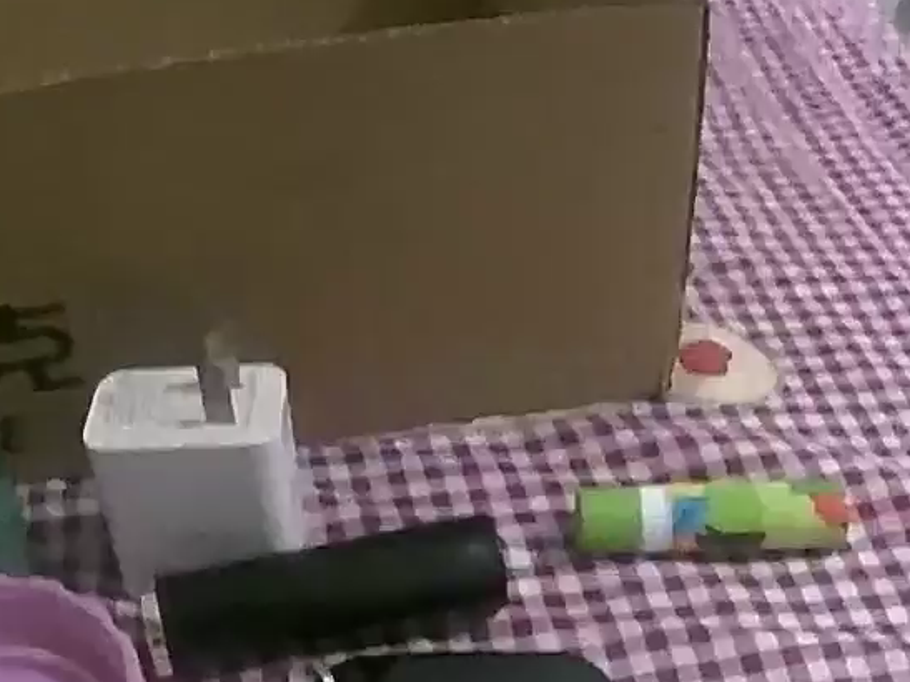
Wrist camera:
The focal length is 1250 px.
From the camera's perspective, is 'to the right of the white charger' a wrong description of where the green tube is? No
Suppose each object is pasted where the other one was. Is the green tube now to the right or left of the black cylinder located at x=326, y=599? Left
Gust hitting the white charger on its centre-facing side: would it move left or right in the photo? Left
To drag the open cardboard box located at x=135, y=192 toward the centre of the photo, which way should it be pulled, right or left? Right
